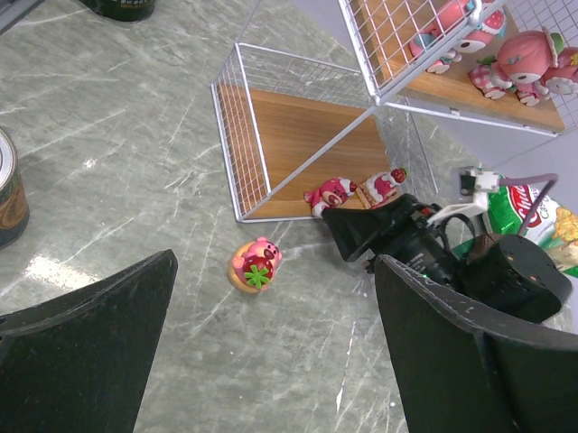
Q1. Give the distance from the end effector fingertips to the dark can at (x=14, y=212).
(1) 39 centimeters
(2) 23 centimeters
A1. 2

